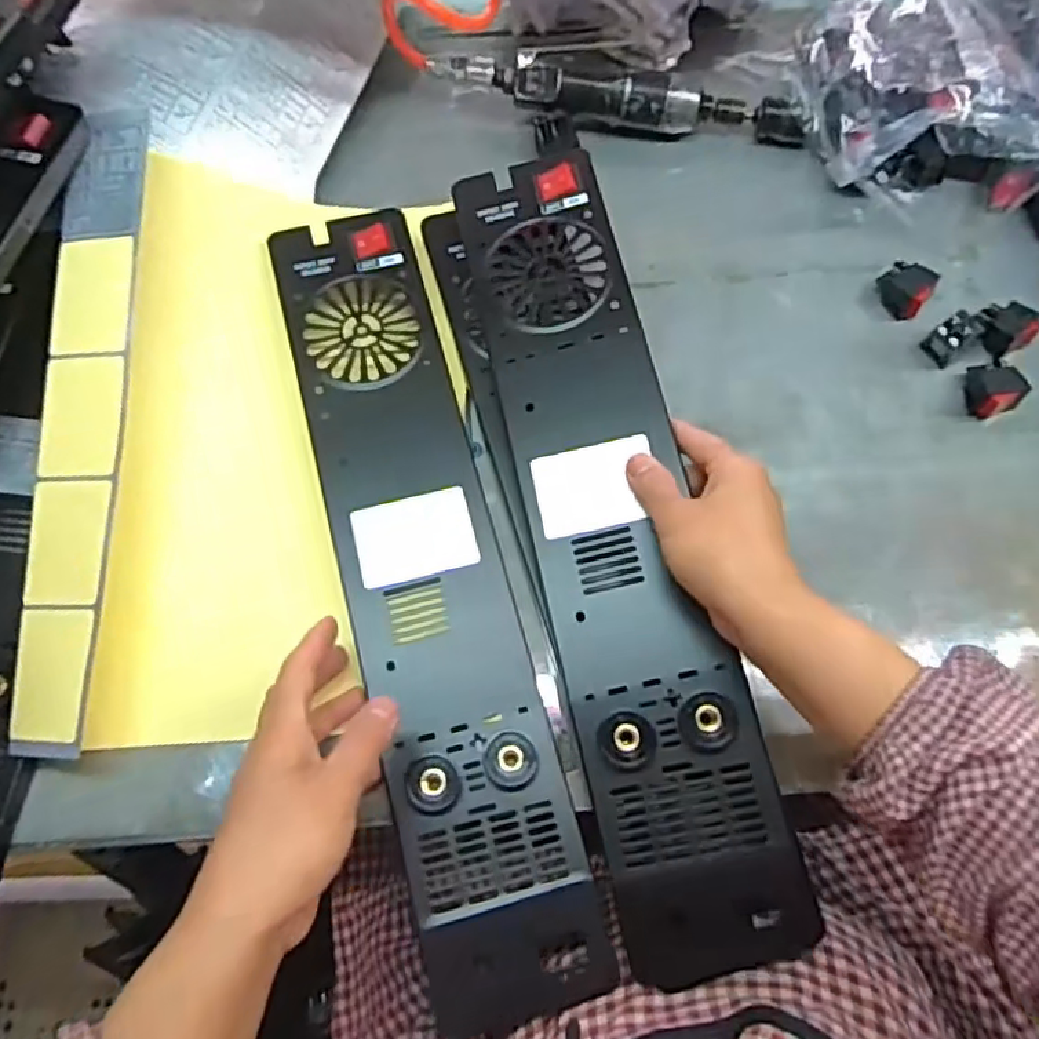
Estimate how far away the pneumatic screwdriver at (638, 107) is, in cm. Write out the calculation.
Edge pixels: (429, 71), (805, 128)
Real span across the view ~ 29.0 cm
Span in pixels = sqrt((805 - 429)**2 + (128 - 71)**2) = 380 px
Focal length ~ 810 px
Distance = focal length * real span / span in pixels = 810 * 29.0 / 380 = 61.8 cm
